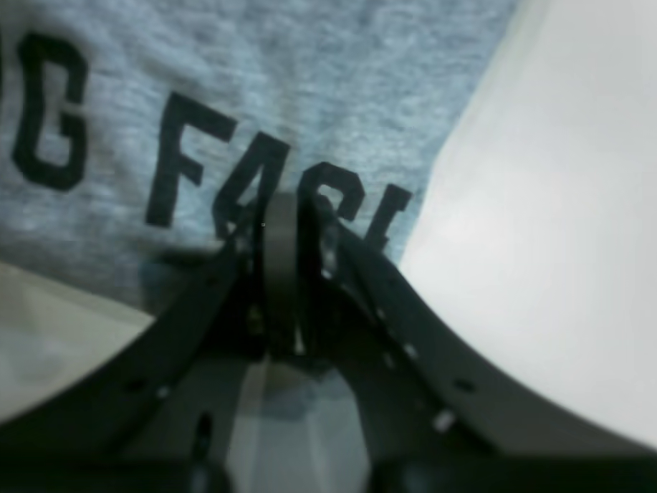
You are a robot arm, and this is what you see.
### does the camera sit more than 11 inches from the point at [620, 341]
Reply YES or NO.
NO

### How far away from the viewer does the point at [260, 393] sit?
Approximately 5 inches

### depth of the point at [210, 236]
Approximately 5 inches

